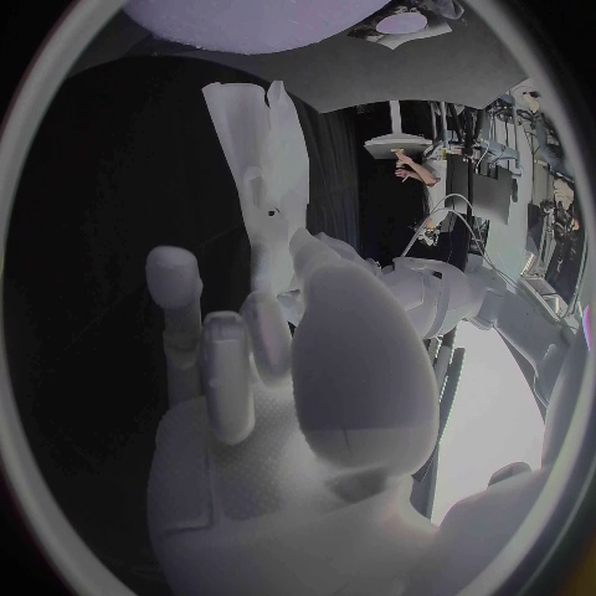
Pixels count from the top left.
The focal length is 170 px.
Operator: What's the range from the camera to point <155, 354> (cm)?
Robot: Around 41.0 cm
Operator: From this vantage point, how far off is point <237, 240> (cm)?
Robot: Around 66.3 cm
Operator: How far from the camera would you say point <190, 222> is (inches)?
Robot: Around 18.6 in
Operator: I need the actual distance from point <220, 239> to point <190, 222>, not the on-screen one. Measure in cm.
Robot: Around 13.3 cm
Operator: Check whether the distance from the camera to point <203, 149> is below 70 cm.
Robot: Yes
